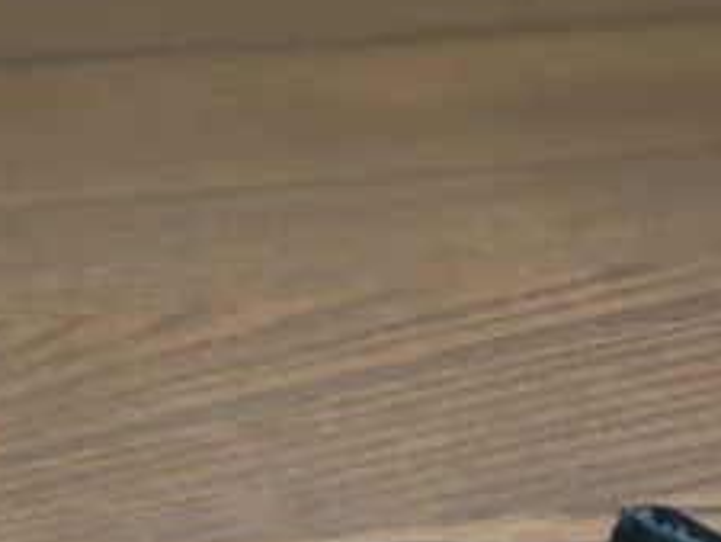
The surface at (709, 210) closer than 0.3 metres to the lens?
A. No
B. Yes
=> A.
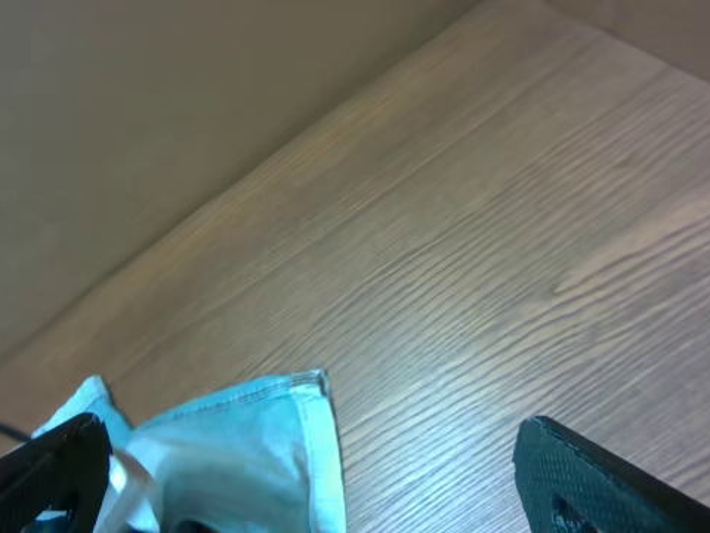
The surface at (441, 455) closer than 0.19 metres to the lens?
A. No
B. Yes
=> A.
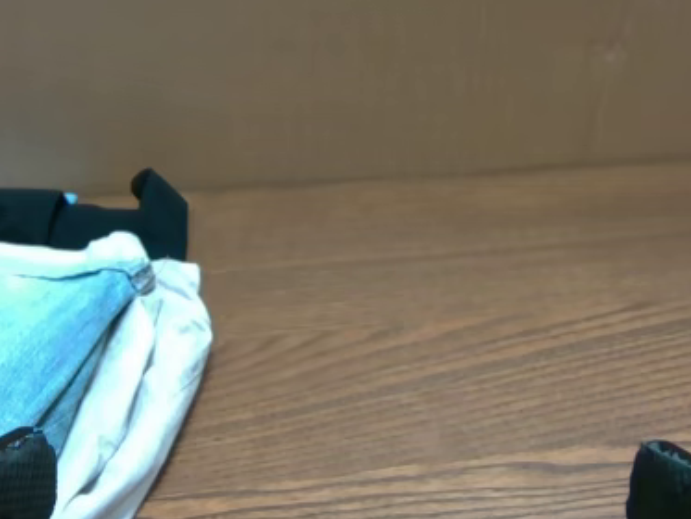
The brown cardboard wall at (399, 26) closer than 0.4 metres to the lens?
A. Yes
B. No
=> B.
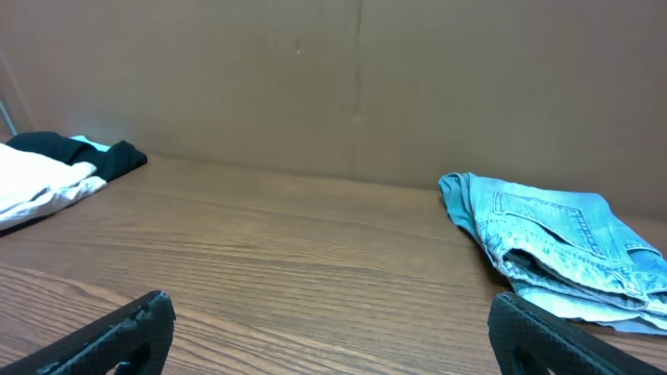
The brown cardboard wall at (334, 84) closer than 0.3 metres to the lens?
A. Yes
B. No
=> B.
